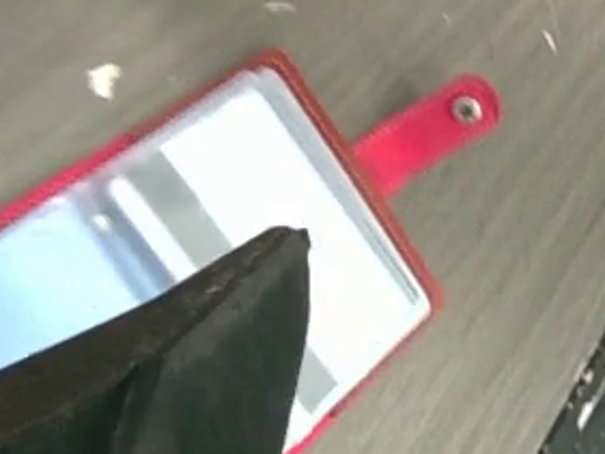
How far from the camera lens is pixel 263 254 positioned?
13.4cm

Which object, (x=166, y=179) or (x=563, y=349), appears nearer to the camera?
(x=166, y=179)

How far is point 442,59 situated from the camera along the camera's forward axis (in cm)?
34.1

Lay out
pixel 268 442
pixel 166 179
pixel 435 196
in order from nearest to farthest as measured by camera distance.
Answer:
pixel 268 442
pixel 166 179
pixel 435 196

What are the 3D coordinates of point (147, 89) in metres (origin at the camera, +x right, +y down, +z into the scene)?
(-0.043, -0.040, 0.285)

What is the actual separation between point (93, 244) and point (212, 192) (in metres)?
0.035

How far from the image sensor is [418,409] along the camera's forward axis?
0.311 meters

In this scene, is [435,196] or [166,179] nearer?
[166,179]

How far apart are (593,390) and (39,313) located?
7.99 inches

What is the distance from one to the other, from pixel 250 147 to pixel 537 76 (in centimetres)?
14.0

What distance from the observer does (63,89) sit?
273mm

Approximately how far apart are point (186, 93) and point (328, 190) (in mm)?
51

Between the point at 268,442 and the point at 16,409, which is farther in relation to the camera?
the point at 268,442

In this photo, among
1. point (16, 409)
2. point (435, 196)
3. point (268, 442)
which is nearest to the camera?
point (16, 409)

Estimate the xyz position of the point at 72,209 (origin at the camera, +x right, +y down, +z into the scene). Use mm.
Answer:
(-57, -5, 261)

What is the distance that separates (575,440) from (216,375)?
10.55 inches

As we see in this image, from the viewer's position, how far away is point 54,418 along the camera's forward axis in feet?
0.266

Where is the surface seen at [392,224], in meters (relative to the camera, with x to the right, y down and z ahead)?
(0.031, -0.001, 0.314)

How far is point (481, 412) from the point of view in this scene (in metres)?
0.323

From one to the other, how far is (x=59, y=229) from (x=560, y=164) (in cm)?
19.4

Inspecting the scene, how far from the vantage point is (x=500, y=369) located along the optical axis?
32.9 centimetres

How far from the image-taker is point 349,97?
31.8 cm

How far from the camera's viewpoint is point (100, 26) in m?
0.280
